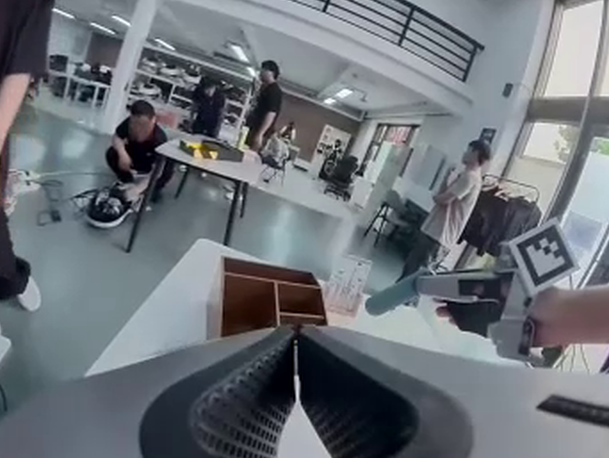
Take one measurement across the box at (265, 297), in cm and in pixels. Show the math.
True size ≈ 19.5 cm
Edges: (219, 297), (323, 297)
Size in pixels = 323 − 219 = 104 px
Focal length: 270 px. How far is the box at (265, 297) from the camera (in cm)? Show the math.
Distance from the camera = focal length × true size / size in pixels = 270 × 19.5 / 104 = 50.6 cm
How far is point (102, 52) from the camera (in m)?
4.920
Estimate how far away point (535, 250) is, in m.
0.232
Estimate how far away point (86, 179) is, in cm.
228.8
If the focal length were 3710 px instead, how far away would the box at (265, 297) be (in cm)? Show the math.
Distance from the camera = focal length × true size / size in pixels = 3710 × 19.5 / 104 = 695.6 cm
